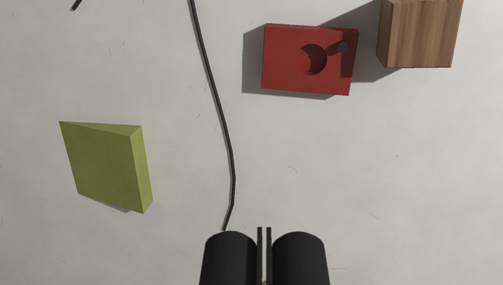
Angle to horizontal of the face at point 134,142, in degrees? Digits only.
90
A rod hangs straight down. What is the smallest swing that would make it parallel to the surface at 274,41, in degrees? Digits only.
90
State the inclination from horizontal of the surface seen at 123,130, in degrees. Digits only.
90
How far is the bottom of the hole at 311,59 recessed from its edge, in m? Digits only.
0.011
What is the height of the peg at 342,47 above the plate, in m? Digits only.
0.007
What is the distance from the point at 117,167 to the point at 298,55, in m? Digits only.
0.197
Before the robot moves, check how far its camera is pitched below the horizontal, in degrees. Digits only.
62
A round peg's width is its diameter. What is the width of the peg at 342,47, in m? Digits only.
0.008
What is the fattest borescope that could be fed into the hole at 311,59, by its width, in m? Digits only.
0.024
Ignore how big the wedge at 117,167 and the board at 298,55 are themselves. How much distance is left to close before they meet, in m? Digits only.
0.124
